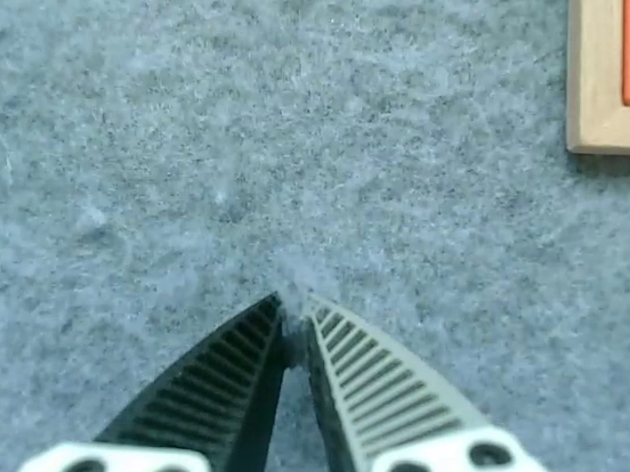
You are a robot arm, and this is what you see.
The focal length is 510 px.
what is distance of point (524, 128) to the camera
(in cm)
12.8

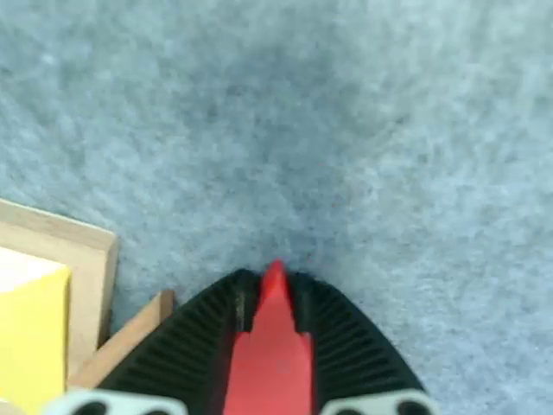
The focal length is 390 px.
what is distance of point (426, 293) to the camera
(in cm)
10.3

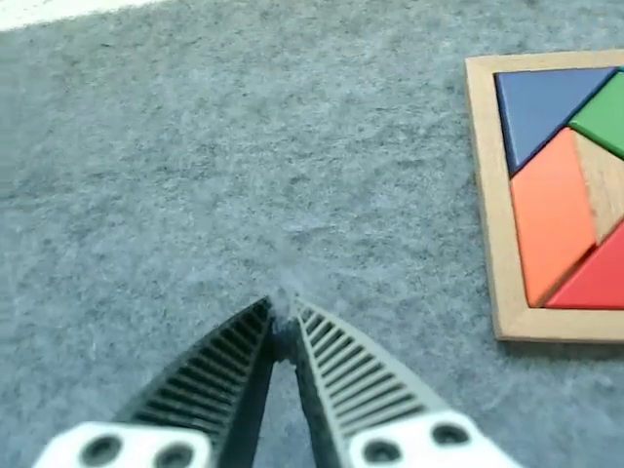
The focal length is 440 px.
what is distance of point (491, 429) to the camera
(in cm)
14.2

